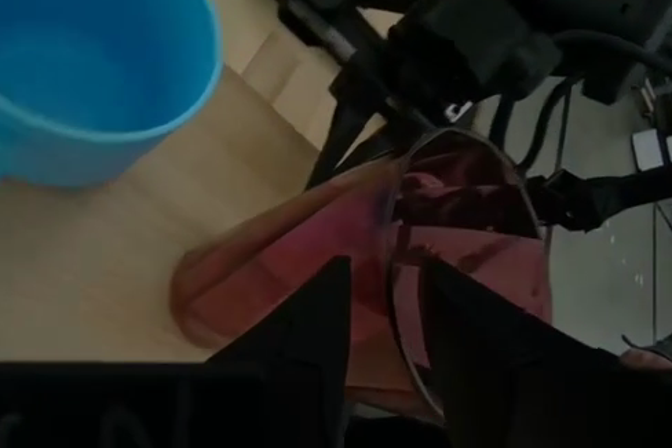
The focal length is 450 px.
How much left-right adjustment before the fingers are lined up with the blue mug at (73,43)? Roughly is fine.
left: 14 centimeters
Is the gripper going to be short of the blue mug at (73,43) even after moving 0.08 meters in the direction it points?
yes
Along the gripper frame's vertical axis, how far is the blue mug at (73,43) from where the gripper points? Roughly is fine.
up: 6 centimeters
